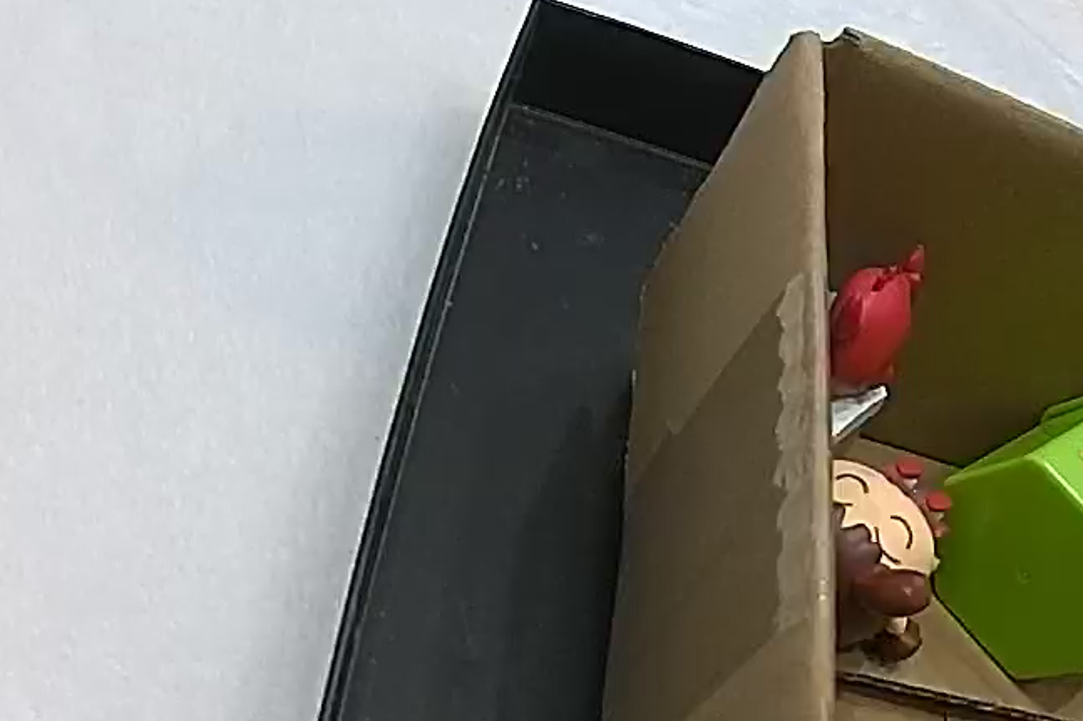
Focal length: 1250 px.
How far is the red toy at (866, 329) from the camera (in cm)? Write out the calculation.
Real span ≈ 2.6 cm
Edge pixels: (851, 393), (882, 268)
Span in pixels = √((882 - 851)² + (393 - 268)²) = 129 px
Depth = focal length · real span / span in pixels = 1250 · 2.6 / 129 = 25.2 cm
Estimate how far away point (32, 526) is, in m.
0.211
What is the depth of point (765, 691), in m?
0.145
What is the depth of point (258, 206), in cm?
28.0
